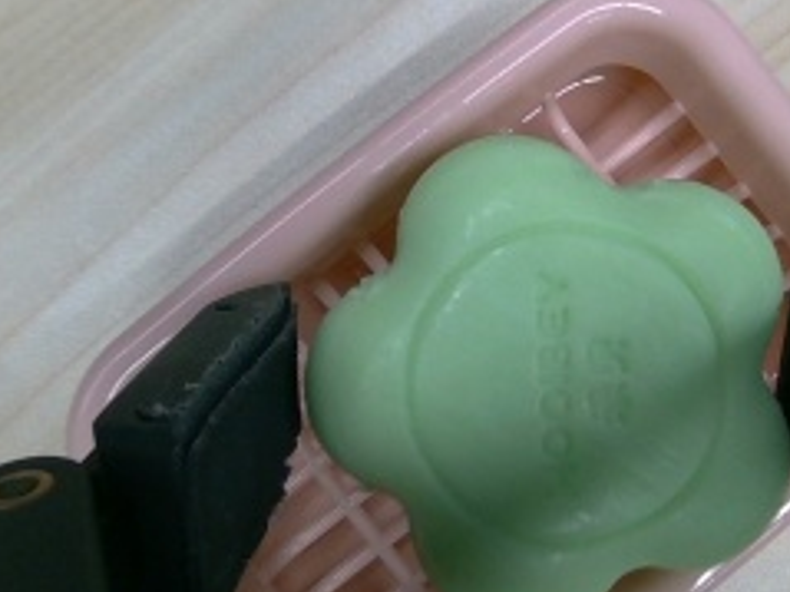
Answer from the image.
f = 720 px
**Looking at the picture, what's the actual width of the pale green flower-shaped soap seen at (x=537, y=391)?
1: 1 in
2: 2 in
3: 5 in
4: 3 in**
2

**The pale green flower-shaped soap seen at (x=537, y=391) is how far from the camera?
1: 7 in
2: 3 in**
2

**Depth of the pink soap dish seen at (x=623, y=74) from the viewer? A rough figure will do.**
5 in

